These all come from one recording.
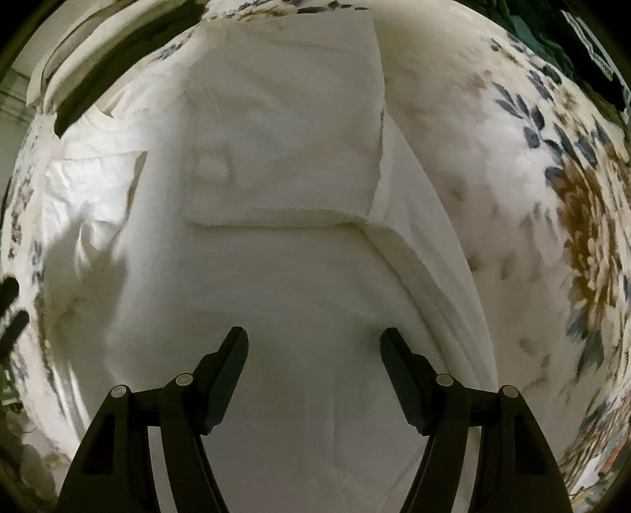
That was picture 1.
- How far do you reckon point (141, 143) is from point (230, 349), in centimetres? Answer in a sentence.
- It comes to 23.1 centimeters.
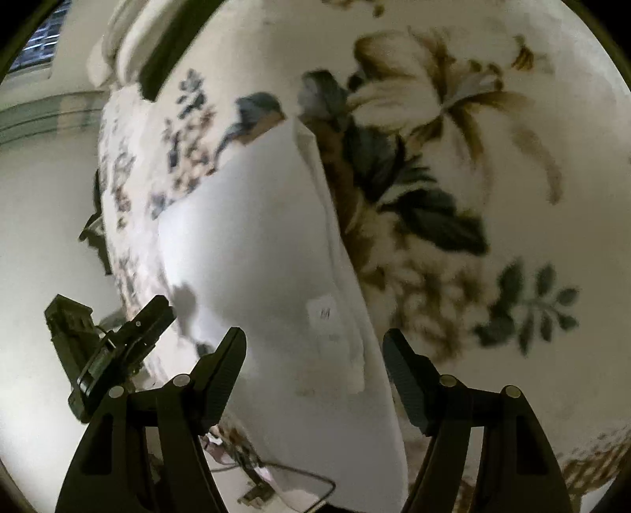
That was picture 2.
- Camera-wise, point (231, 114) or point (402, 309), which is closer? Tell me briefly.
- Should be point (402, 309).
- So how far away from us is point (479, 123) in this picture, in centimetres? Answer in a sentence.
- It's roughly 9.4 centimeters from the lens.
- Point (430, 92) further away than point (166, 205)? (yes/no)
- No
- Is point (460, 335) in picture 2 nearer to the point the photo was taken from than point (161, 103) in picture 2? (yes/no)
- Yes
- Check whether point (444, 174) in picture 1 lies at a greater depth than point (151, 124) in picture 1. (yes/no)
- No
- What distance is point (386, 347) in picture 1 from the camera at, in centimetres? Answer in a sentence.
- I'd say 10.3 centimeters.
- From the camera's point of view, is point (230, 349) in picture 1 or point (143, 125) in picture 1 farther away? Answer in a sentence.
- I think point (143, 125) in picture 1.
